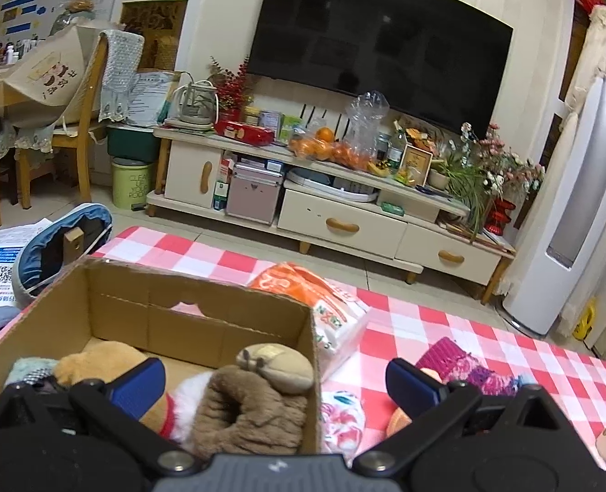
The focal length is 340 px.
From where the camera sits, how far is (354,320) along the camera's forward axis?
0.333 meters

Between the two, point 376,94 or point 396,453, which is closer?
point 396,453

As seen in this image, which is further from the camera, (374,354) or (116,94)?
(116,94)

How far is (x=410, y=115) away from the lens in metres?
1.440

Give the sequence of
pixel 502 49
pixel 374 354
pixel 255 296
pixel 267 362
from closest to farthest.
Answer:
pixel 267 362 → pixel 255 296 → pixel 374 354 → pixel 502 49

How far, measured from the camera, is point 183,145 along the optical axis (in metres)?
1.332

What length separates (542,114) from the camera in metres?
1.351

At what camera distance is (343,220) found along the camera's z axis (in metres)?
1.392

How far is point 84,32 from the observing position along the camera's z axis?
0.921 metres

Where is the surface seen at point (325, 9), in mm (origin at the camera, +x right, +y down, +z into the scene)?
(123, -1073, 1262)

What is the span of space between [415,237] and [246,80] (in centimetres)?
104.4

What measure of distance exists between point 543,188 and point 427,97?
2.241ft

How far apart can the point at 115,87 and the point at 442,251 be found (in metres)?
1.598

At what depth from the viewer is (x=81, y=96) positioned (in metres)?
1.098

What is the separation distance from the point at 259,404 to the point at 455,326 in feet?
1.370

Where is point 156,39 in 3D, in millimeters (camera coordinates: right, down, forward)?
(-714, -1082, 1383)

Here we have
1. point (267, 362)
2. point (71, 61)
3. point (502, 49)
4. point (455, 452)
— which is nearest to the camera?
point (455, 452)

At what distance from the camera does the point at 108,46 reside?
3.328 ft

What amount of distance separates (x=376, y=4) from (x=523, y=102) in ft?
2.828

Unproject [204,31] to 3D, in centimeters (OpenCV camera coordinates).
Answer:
(-44.9, -106.0, 136.5)

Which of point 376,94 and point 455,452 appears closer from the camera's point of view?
point 455,452

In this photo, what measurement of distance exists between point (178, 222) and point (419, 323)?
49.64 inches

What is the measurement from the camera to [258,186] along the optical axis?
1.351 m
